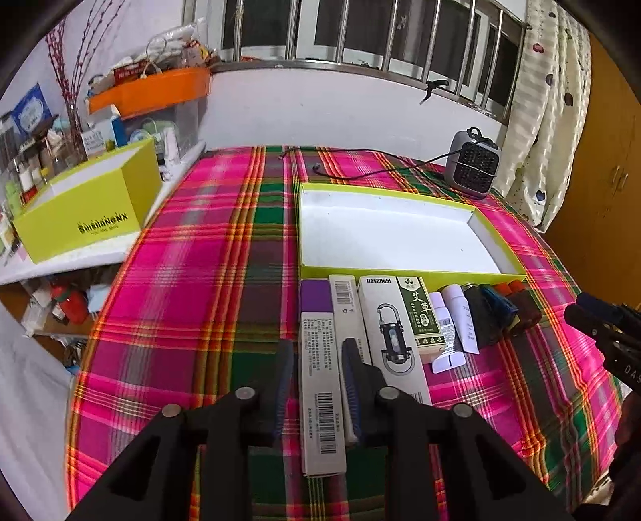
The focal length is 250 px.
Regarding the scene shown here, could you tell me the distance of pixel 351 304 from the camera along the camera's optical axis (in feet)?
0.579

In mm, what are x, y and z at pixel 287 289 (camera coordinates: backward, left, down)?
(-223, 28, 7)

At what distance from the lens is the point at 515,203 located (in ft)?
2.327

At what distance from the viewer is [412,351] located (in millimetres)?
144

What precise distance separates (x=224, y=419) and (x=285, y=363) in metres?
0.036

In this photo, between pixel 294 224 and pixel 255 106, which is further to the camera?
pixel 255 106

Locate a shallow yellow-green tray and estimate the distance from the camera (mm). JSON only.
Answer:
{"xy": [499, 277], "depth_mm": 219}

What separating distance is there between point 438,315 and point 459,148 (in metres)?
0.396

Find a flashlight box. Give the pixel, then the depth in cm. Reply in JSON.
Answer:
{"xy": [391, 333], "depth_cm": 15.1}

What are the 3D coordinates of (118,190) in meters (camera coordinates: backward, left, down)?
(-0.215, 0.248, -0.112)

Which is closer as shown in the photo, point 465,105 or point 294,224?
point 294,224

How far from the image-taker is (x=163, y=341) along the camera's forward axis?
17.3 cm

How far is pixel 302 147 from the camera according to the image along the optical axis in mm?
502

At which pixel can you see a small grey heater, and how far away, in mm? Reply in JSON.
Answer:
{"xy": [475, 160], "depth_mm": 382}

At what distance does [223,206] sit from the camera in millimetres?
305

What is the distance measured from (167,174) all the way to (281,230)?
0.288 m

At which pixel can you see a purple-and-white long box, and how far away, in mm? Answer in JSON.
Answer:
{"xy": [321, 361], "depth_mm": 143}

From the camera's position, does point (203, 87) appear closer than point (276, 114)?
Yes

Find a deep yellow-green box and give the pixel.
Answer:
[88, 204]

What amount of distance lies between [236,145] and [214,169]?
0.945 feet

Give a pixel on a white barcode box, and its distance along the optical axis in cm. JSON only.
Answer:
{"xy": [345, 305], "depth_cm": 17.5}

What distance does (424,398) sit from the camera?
124 mm

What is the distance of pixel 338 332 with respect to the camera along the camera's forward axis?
0.524 feet
